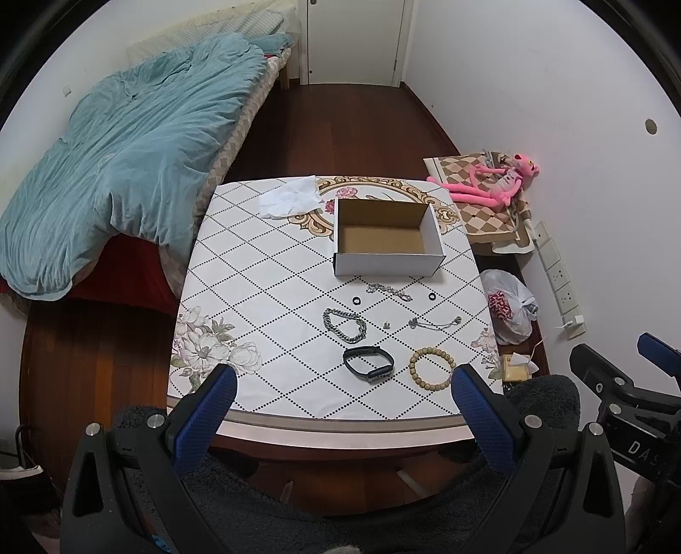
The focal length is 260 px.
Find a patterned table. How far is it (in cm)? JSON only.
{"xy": [256, 290], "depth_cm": 42.8}
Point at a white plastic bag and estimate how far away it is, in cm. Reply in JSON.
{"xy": [509, 305], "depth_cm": 72.3}
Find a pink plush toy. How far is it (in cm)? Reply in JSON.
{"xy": [506, 183], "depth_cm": 79.2}
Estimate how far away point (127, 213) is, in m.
0.36
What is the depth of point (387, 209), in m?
0.46
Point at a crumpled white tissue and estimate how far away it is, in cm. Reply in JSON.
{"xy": [290, 198], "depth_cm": 51.6}
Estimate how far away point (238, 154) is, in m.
1.27
